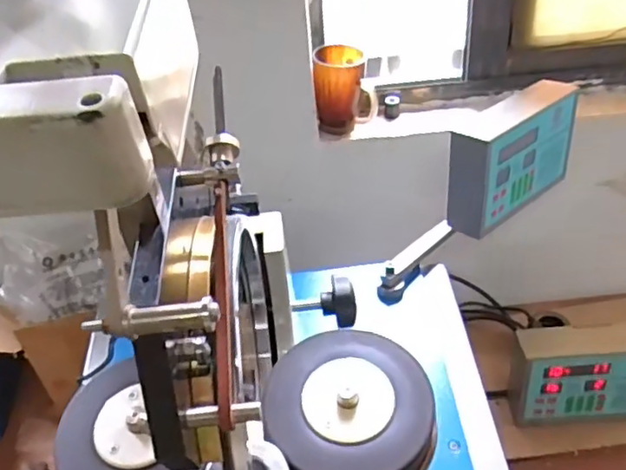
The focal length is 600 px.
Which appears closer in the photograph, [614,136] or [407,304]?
[407,304]

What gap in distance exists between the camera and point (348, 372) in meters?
0.484

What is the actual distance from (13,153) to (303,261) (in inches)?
33.97

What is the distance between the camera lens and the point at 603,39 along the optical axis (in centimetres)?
94.8

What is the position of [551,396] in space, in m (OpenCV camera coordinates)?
(0.354, 0.240, 0.890)

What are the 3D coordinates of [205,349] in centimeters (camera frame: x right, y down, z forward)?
(-7.1, 7.5, 39.8)

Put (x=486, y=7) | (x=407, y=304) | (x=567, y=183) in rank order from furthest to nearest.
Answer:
1. (x=567, y=183)
2. (x=486, y=7)
3. (x=407, y=304)

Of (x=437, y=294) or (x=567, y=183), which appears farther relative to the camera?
(x=567, y=183)

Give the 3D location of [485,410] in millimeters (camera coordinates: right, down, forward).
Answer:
(200, 203, 696)

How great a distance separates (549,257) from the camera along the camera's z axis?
1065mm

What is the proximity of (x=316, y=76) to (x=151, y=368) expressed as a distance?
601 mm

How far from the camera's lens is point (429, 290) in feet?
2.716

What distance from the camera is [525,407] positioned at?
899mm

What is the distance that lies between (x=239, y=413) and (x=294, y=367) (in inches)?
4.33

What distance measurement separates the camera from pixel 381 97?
3.145ft

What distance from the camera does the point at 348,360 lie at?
491 millimetres

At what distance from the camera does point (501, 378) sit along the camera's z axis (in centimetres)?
99.2

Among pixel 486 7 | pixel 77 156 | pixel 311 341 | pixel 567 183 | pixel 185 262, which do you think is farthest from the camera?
pixel 567 183

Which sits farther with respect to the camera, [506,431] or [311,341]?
[506,431]

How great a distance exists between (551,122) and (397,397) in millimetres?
536

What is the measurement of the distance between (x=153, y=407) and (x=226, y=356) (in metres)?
0.055

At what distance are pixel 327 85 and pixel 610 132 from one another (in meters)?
0.456

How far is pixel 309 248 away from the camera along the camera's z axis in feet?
3.305
